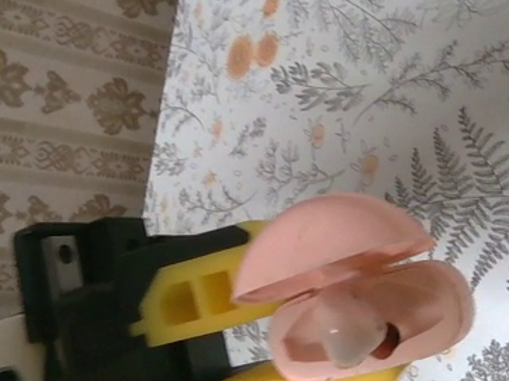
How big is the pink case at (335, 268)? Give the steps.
Physical size ≈ 4.1 cm
Edges: (295, 206), (397, 364)
Size in the image = √((397 - 295)² + (364 - 206)²) = 188 px
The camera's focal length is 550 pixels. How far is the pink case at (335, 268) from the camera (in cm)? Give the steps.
Depth = focal length × physical size / size in the image = 550 × 4.1 / 188 = 12.0 cm
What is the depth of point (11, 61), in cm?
58.4
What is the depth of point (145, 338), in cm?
14.2
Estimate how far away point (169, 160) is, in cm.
58.0
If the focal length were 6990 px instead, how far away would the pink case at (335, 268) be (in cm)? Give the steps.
Depth = focal length × physical size / size in the image = 6990 × 4.1 / 188 = 152.4 cm
